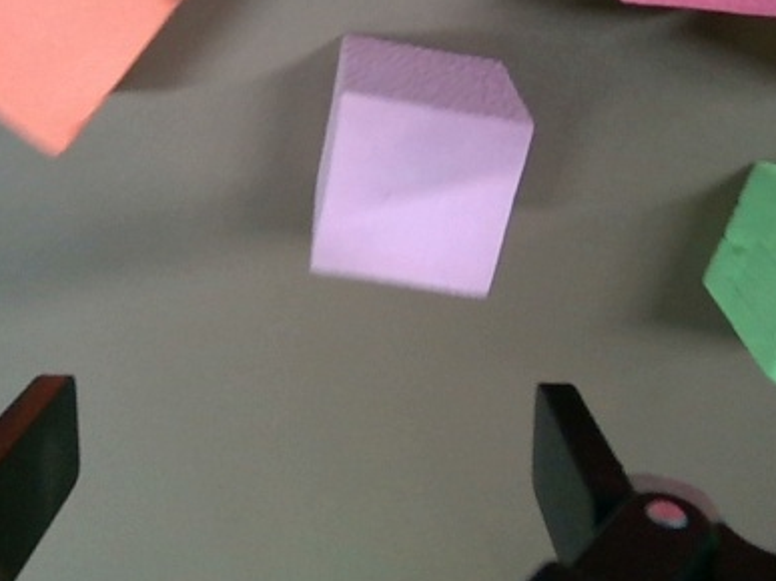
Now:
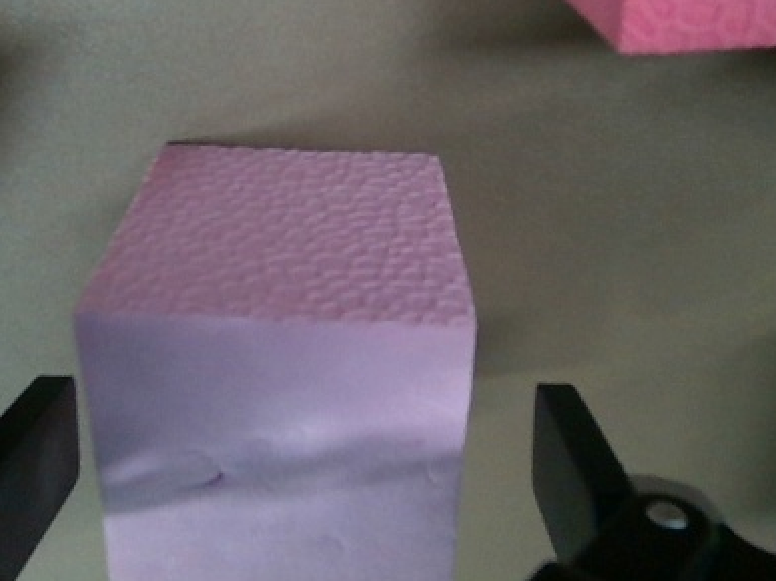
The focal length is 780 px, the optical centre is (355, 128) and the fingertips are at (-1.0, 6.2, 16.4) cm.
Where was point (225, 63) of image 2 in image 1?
out of view
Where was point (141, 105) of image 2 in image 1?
[333, 9]
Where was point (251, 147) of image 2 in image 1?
[396, 41]
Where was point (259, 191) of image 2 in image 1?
[409, 61]
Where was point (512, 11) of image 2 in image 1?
out of view
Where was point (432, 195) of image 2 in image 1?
[502, 77]
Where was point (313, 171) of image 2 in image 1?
[435, 58]
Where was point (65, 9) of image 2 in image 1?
out of view
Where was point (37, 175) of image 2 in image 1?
[261, 44]
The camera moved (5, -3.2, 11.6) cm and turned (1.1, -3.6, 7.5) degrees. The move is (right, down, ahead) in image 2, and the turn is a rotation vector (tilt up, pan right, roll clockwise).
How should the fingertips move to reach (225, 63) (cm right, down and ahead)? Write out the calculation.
In image 1: out of view, so can't triangulate
Estimated depth ≈ 15.9 cm
Right of the camera = (x - centre x) * depth / focal length = (225 - 355) * 15.9 / 780 = -2.6 cm
Down from the camera = (y - centre y) * depth / focal length = (63 - 128) * 15.9 / 780 = -1.3 cm
From the fingertips = (right, down, depth) - fingertips = (-2.6, -1.3, 15.9) - (-1.0, 6.2, 16.4) = (-1.6, -7.5, -0.5) cm
Between the fingers? no
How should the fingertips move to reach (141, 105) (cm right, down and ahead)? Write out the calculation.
In image 1: (333, 9)
Lens distortion: small
With the camera's turn undone = (333, 9) rotated by (-1.1, 3.6, -7.5) degrees = (368, 25)
Parallax in x = 368 - 141 = 227 px
Pixels from centre = 368 - 355 = 13 px
Depth = (focal length * move right - pixels from centre * move ahead) / parallax = (780 * 5 - 13 * 11.6) / 227 = (3900 - 150.8) / 227 = 3749.2 / 227 = 16.5 cm
Right of the camera = (x - centre x) * depth / focal length = (141 - 355) * 16.5 / 780 = -4.5 cm
Down from the camera = (y - centre y) * depth / focal length = (105 - 128) * 16.5 / 780 = -0.5 cm
From the fingertips = (right, down, depth) - fingertips = (-4.5, -0.5, 16.5) - (-1.0, 6.2, 16.4) = (-3.5, -6.7, 0.1) cm
Between the fingers? no
